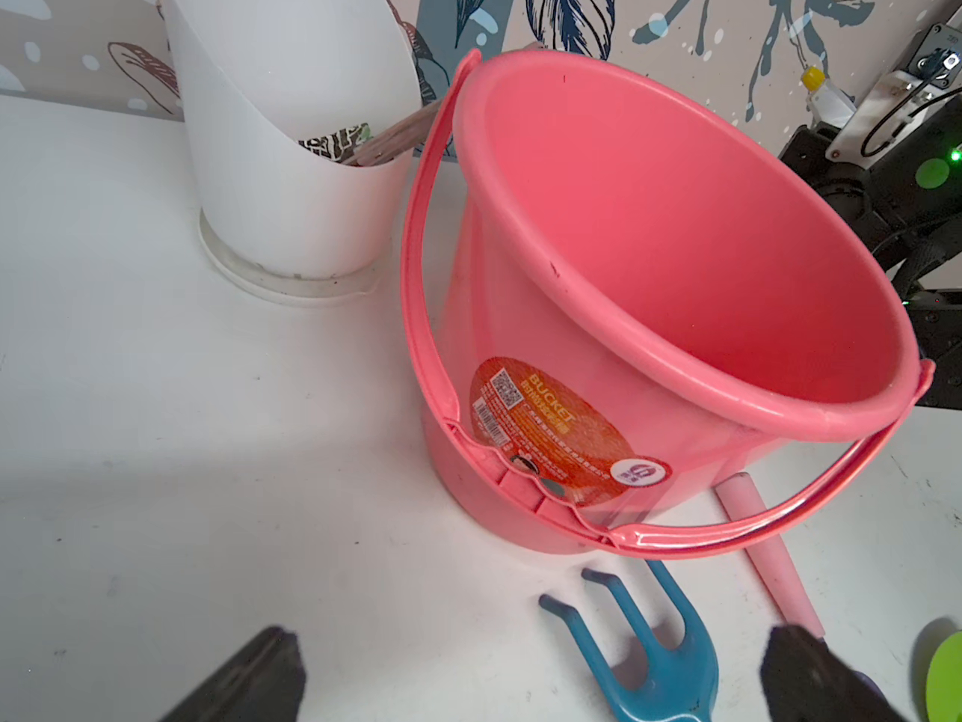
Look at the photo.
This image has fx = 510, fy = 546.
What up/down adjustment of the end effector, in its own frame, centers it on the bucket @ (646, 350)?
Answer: 2.6 cm up.
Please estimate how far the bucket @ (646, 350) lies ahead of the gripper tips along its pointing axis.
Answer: ~6.5 cm.
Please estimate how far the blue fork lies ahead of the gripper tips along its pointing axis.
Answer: ~8.1 cm.
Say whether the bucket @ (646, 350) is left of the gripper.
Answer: No.
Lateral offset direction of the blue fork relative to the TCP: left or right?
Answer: Right.
